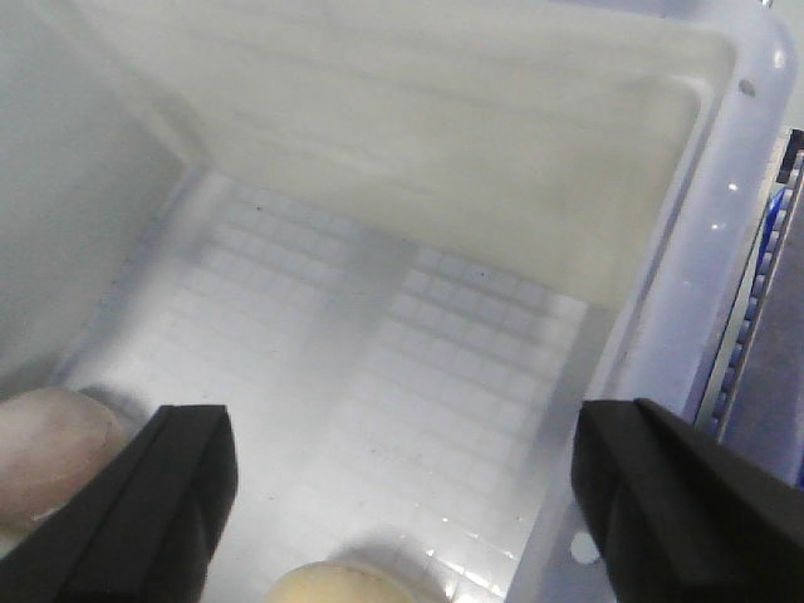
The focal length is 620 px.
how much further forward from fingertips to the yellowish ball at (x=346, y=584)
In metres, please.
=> 0.104 m
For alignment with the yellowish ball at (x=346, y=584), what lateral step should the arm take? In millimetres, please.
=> 23 mm to the left
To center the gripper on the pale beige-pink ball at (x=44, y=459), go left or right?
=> left
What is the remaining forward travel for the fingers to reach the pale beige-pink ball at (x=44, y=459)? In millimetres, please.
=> 172 mm
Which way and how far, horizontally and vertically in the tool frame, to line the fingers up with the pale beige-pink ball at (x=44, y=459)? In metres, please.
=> 0.184 m to the left / 0.132 m down
